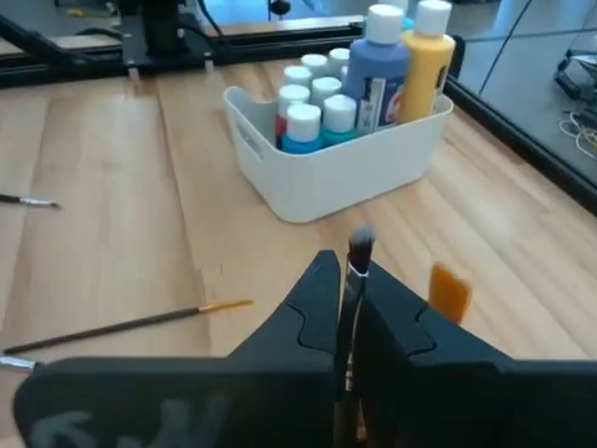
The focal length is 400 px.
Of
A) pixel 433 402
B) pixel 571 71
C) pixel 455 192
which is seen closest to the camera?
pixel 433 402

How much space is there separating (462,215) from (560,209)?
0.358 ft

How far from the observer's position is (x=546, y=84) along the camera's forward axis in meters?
2.626

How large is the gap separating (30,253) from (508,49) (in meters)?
3.544

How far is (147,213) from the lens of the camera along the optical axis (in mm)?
384

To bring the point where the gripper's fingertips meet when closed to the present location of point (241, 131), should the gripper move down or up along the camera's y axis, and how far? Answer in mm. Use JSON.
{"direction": "up", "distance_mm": 104}

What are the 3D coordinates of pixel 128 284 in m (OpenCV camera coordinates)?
(-0.135, 0.048, 0.325)

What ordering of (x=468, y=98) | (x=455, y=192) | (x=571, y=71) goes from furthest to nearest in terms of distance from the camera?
(x=571, y=71) > (x=468, y=98) > (x=455, y=192)

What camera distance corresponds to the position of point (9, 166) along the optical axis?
43.1 centimetres

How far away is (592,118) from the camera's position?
7.207 ft

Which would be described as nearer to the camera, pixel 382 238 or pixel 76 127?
pixel 382 238

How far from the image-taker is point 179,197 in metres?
0.403

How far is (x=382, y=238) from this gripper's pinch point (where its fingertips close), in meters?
0.268

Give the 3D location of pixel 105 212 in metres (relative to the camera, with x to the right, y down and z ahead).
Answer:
(-0.182, -0.011, 0.383)

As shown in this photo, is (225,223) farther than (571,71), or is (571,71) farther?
(571,71)

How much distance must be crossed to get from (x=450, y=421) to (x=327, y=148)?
0.289 m

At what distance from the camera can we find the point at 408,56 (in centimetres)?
32.6

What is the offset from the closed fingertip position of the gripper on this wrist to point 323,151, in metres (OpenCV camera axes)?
(0.007, -0.077, 0.211)

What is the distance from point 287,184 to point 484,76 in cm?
281.6

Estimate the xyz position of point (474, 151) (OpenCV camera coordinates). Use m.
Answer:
(0.212, -0.088, 0.477)

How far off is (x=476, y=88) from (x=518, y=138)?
237.2 cm

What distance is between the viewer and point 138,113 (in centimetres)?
51.6

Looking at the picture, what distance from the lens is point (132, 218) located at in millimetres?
379

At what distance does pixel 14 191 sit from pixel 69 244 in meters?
0.108

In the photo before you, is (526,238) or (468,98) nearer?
(526,238)

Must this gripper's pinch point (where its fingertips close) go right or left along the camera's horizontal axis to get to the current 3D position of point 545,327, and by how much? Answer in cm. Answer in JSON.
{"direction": "right", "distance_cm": 17.9}

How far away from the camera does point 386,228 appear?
378mm
